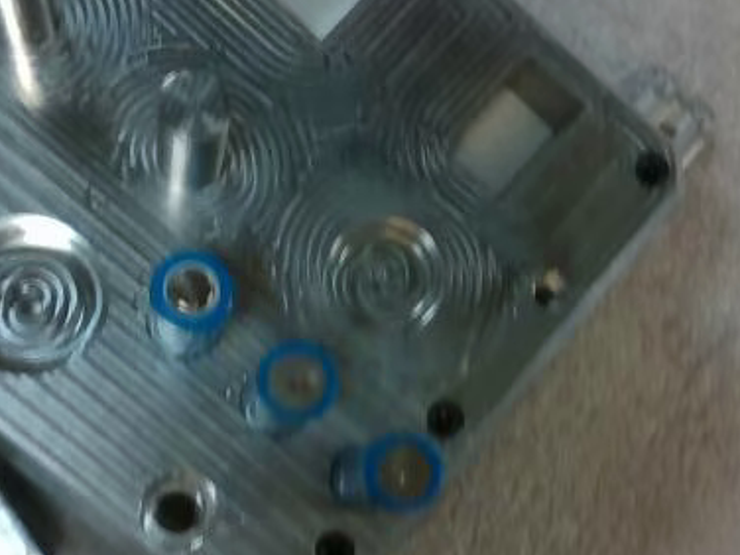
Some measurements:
Range to the surface at (715, 14) (mm)? 417 mm, roughly.
which one is more distant the surface at (193, 404) or the surface at (550, 467) That would be the surface at (550, 467).
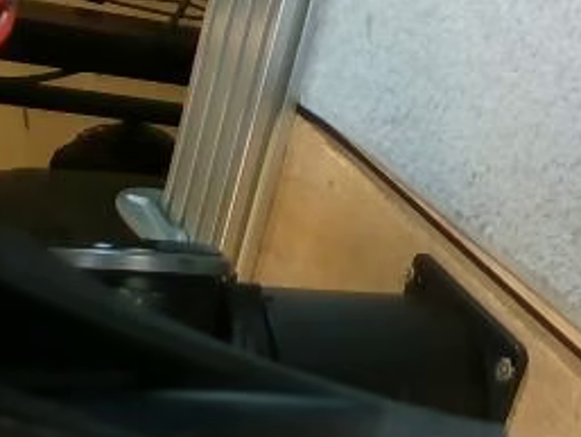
Range to the surface at (267, 417) (mm)? 150 mm, roughly.
which one is more distant the surface at (356, 345) or the surface at (279, 30) That would be the surface at (279, 30).
